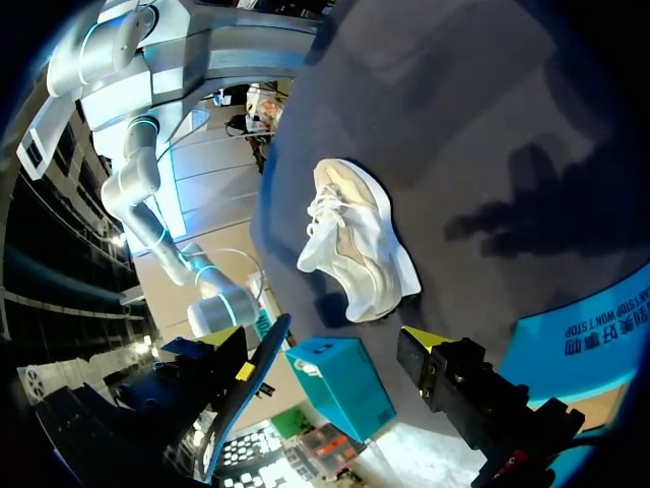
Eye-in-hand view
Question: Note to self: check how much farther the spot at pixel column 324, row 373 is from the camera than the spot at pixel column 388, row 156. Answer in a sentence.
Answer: The spot at pixel column 324, row 373 is 0.158m farther back.

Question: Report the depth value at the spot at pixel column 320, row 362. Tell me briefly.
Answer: 0.471m, roughly.

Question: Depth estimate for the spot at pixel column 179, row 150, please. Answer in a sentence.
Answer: The spot at pixel column 179, row 150 sits about 2.137m away.

